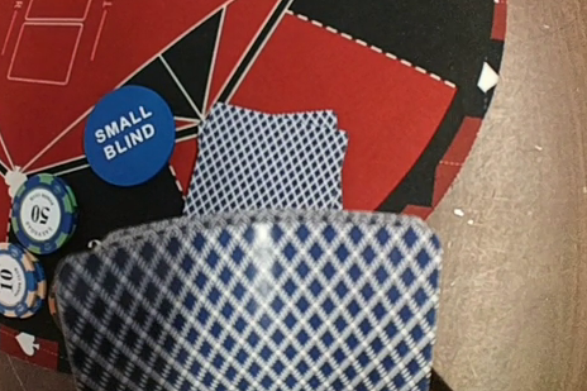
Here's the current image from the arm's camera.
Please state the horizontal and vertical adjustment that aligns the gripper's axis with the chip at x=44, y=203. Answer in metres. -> left: 0.113 meters / down: 0.022 meters
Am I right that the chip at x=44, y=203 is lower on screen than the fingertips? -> no
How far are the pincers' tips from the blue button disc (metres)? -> 0.130 meters
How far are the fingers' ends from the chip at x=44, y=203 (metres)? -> 0.150 meters
